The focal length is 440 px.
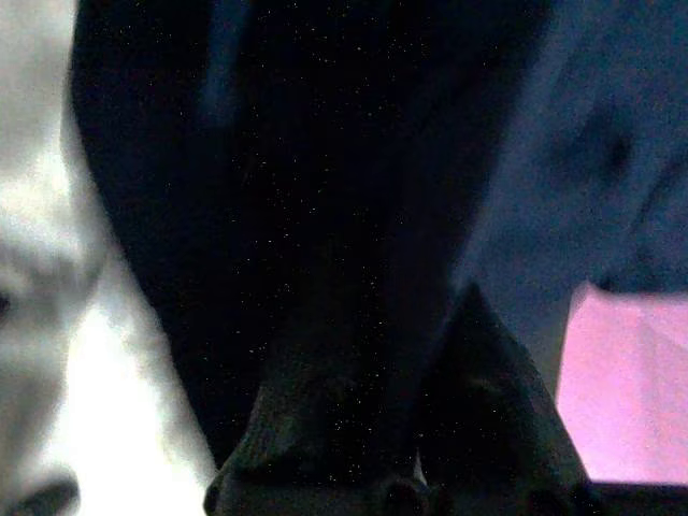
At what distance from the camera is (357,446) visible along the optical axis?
0.06 m

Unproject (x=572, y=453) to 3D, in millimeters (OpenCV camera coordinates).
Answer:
(30, 26, 57)

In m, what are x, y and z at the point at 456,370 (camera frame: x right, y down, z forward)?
(0.015, 0.016, 0.058)

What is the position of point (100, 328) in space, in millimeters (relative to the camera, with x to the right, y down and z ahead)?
(-378, 117, 679)

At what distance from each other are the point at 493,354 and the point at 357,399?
1.9 centimetres

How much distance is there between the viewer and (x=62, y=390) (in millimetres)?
642

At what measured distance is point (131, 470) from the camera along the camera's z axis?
2.157ft

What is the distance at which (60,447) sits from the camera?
0.62 metres

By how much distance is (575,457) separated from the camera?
0.06 metres

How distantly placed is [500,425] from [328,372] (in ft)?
0.07

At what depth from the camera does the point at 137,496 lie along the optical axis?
2.139 ft

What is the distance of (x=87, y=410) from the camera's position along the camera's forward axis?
0.65 m

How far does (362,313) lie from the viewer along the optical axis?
0.204 feet

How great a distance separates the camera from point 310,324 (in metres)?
0.06
